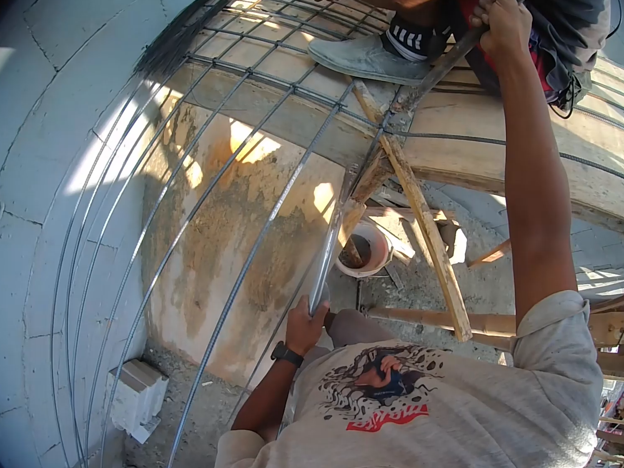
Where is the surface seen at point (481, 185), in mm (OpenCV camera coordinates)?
(328, -96, 413)

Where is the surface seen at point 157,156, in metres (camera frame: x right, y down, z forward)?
(-0.520, -0.261, 0.717)

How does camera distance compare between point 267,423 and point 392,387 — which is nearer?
point 392,387

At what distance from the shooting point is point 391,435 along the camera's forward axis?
18.2 cm

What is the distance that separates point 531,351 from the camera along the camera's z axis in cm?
16.2

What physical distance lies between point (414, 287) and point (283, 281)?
39.20 inches

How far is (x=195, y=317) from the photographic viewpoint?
1.018 metres

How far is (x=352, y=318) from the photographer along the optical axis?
86.8 cm

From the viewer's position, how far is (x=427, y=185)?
160.2 centimetres

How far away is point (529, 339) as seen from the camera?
6.75 inches

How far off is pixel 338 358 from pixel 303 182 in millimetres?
454

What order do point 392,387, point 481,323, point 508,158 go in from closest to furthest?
1. point 508,158
2. point 392,387
3. point 481,323

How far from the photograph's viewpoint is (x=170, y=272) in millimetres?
914

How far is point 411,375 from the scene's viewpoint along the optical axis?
270 millimetres

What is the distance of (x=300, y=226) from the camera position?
2.462 ft

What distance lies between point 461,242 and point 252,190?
1.267m

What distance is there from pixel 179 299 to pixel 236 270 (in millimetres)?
381

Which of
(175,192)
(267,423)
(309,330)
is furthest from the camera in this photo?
(175,192)

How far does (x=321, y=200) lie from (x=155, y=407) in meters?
1.505

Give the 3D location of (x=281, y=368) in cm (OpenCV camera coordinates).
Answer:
(-6.4, 26.3, 45.0)

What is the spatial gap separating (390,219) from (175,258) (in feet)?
4.072

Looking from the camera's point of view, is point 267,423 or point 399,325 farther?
point 399,325
